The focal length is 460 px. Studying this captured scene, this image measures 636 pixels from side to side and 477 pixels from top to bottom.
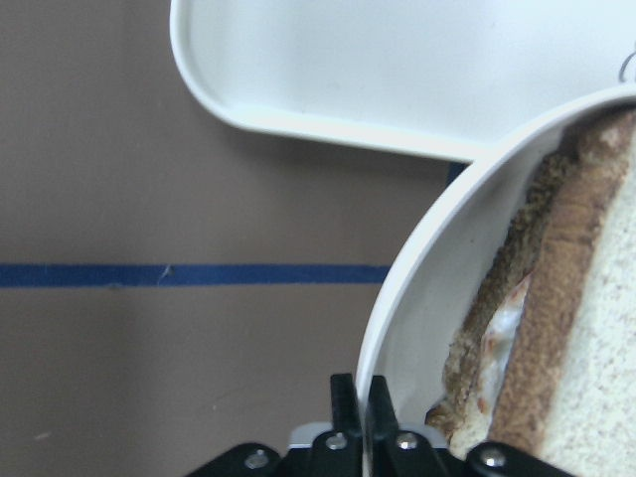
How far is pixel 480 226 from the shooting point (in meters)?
0.161

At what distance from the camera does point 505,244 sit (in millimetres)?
170

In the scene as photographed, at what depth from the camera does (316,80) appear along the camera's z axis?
0.649ft

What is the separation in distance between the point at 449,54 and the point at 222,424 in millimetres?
211

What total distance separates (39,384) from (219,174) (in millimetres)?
119

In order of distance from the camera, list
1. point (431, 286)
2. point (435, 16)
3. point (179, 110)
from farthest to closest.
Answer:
point (435, 16), point (179, 110), point (431, 286)

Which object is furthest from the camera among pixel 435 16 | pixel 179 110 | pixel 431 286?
pixel 435 16

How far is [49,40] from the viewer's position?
16.6cm

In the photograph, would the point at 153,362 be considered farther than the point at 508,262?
Yes

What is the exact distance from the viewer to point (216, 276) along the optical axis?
0.210 meters

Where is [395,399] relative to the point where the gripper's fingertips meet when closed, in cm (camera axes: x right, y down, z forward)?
(1.5, 0.1, 1.0)

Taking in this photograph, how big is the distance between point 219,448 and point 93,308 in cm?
9.6

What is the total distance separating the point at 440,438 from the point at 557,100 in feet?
0.644

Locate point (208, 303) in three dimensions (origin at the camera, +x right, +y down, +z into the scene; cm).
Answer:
(-5.2, 2.9, 21.2)

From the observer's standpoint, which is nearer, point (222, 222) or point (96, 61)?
point (96, 61)

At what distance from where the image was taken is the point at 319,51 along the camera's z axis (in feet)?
0.639

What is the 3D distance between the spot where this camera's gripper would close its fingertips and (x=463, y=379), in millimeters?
44

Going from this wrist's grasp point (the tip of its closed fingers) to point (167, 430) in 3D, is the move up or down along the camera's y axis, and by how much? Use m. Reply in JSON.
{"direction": "down", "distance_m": 0.035}

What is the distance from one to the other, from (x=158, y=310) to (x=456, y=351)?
128mm

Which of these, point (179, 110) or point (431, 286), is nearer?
point (431, 286)

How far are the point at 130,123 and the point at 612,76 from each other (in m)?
0.246

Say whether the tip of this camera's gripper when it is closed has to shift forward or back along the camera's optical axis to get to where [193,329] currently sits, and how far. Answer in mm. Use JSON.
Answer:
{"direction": "forward", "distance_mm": 53}

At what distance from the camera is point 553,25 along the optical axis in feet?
0.749

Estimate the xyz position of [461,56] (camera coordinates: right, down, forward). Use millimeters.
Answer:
(66, -87, 217)

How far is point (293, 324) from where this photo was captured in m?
0.228

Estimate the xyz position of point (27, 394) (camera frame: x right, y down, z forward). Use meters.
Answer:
(-0.126, 0.066, 0.197)

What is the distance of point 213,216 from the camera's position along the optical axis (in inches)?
7.96
